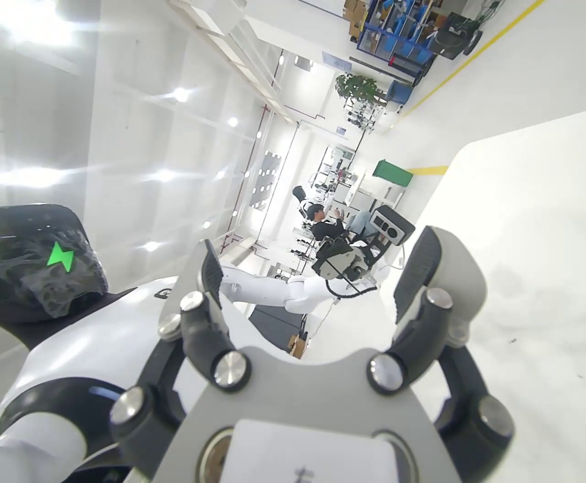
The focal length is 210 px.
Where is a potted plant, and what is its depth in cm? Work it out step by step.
Location: (350, 86)
Endpoints: (335, 84), (383, 92)
Size in the image = √((383 − 335)² + (92 − 84)²) = 49 px
Real size ≈ 123.5 cm
Depth = focal length × real size ÷ size in the image = 210 × 123.5 ÷ 49 = 529.3 cm
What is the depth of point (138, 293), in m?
0.40
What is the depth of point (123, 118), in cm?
345.0
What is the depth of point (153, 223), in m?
4.53
